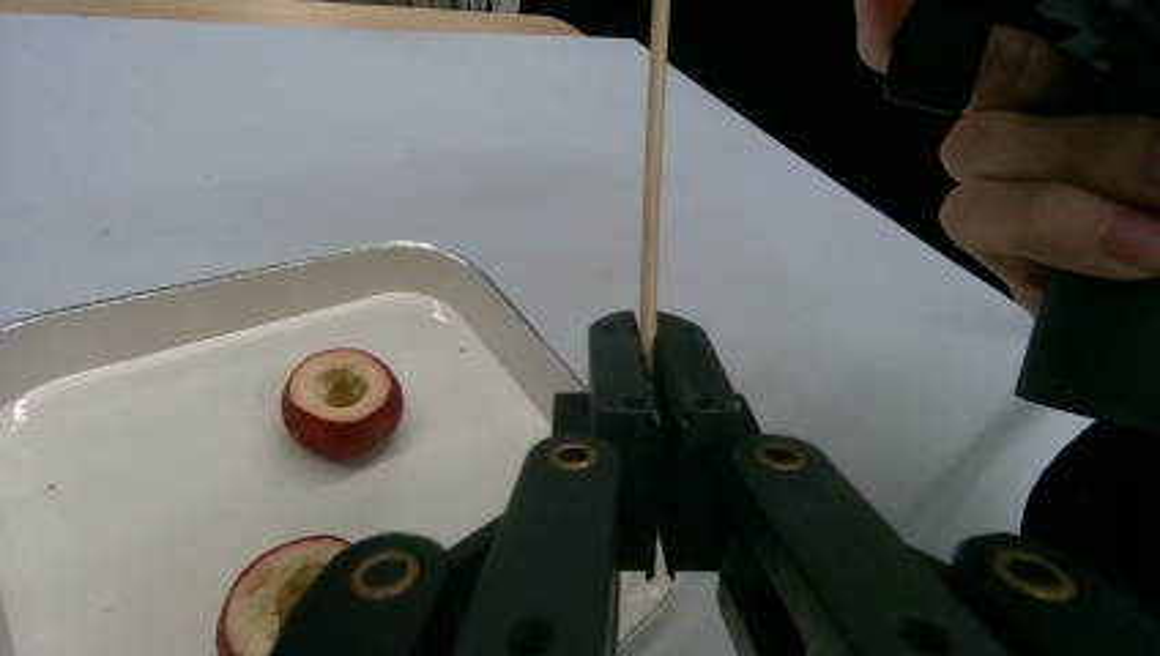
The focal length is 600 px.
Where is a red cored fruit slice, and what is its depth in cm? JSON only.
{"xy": [343, 389], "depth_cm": 16.6}
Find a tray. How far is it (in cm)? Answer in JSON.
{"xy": [160, 479], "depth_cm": 14.9}
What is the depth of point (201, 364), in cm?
17.5
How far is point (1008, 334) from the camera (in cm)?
33.8
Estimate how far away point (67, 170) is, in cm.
21.8
